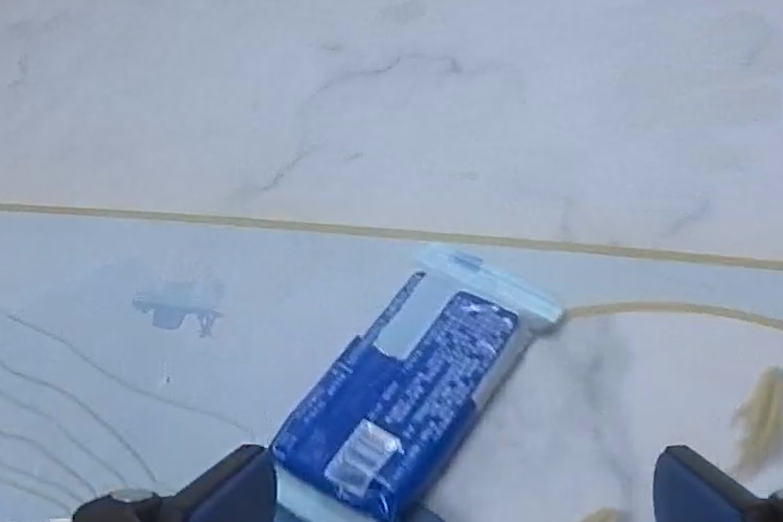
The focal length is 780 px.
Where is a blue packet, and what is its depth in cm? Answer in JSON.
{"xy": [366, 442], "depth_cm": 20.5}
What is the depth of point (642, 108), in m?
0.294
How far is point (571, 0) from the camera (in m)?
0.341
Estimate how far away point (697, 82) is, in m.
0.301
